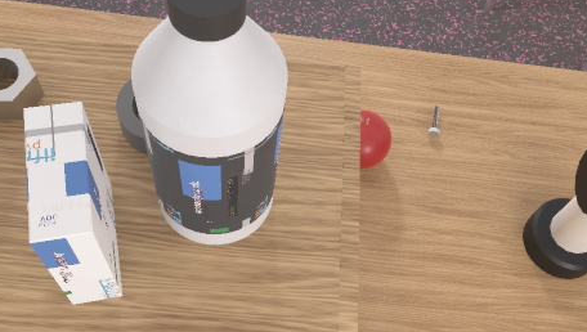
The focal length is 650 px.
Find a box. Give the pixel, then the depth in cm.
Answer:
(71, 202), 28.2 cm

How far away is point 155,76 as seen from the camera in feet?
0.877

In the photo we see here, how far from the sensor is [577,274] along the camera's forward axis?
28.06 inches

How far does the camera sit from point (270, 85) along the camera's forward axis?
27.6 centimetres

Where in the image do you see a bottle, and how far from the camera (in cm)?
[210, 104], 26.4 cm

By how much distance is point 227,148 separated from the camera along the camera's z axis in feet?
0.919

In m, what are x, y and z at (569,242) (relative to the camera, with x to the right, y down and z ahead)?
(0.296, 0.082, 0.695)

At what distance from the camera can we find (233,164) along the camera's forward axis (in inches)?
11.54

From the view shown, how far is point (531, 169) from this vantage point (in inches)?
31.41

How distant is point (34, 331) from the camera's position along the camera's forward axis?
13.23 inches

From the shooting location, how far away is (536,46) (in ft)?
7.132

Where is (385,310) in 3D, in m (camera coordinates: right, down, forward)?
(0.099, 0.156, 0.692)
